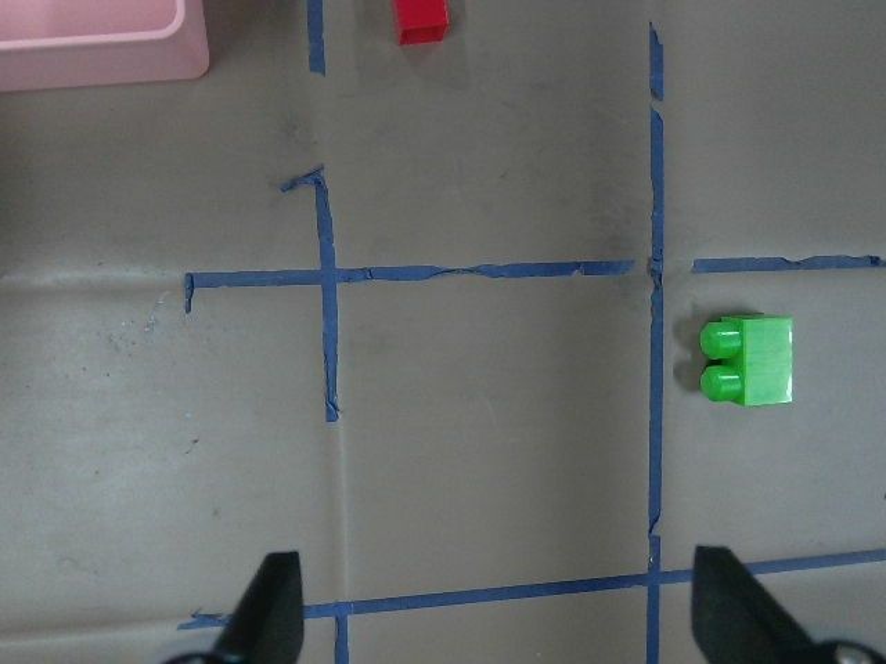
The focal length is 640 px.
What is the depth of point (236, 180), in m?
0.43
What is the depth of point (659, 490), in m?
0.49
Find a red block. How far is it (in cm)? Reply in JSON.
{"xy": [422, 21], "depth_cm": 40.2}
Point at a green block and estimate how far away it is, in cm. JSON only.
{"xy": [748, 360], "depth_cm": 45.4}
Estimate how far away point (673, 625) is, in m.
0.50
